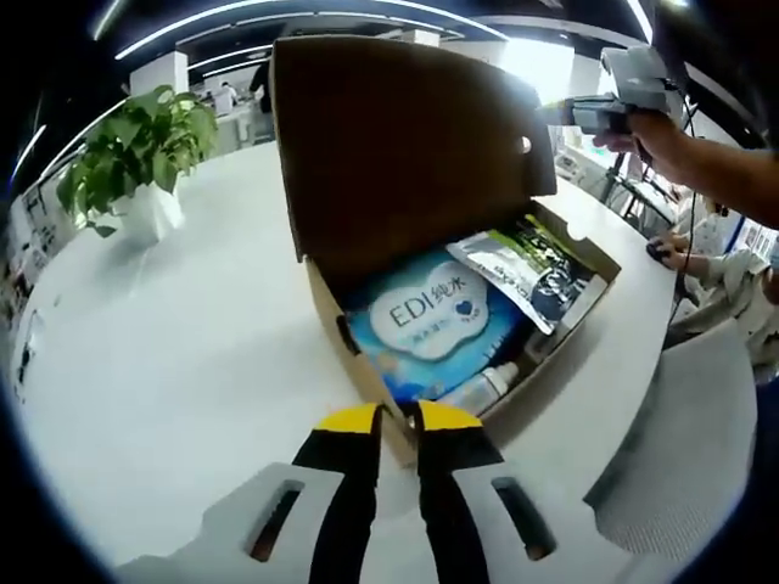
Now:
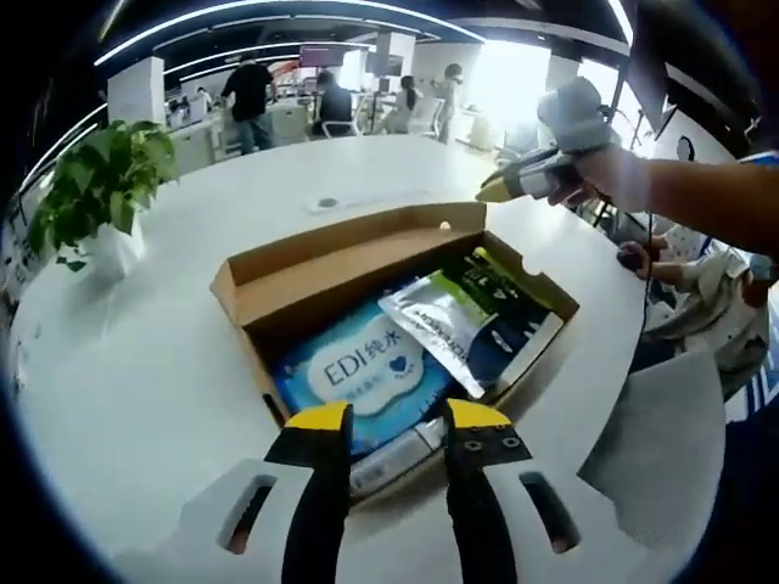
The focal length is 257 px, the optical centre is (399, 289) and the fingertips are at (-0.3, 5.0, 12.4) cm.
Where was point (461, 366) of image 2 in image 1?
[528, 306]
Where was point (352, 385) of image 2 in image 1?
[419, 327]
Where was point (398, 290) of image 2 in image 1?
[461, 239]
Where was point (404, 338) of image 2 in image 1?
[469, 284]
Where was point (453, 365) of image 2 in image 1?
[522, 304]
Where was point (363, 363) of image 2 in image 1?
[429, 305]
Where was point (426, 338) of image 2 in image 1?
[494, 279]
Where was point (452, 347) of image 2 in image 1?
[517, 290]
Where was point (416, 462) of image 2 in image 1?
[483, 410]
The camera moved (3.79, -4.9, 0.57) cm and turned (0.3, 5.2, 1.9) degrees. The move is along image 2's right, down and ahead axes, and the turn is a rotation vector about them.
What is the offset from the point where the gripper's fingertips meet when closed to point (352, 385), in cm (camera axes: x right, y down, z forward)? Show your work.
Match in image 1: (419, 327)
Lens distortion: too large to triangulate
Estimated depth ≈ 20.5 cm
Right of the camera ≈ -4.0 cm
Down from the camera ≈ 8.1 cm
Offset = (right, down, depth) - fingertips = (-4.0, 8.1, 20.5) - (-0.3, 5.0, 12.4) = (-3.7, 3.1, 8.1) cm
Between the fingers? no
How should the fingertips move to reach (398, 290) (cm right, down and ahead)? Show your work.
Match in image 1: (461, 239)
Lens distortion: small
Without the rotation = (461, 239) rotated by (-0.3, -5.2, -1.9) degrees = (435, 240)
Disparity in y = 240 - 290 = -50 px
Pixels from centre = 240 - 289 = -49 px
Depth = (focal length · move down - pixels from centre · move ahead) / disparity = (257 · (-4.9) - (-49) · 0.57) / (-50) = (-1259.3 - (-27.93)) / (-50) = -1231.37 / (-50) = 24.6 cm
Right of the camera = (x - centre x) · depth / focal length = (398 - 399) · 24.6 / 257 = -0.1 cm
Down from the camera = (y - centre y) · depth / focal length = (290 - 289) · 24.6 / 257 = 0.1 cm
Offset = (right, down, depth) - fingertips = (-0.1, 0.1, 24.6) - (-0.3, 5.0, 12.4) = (0.2, -4.9, 12.2) cm
Between the fingers? no
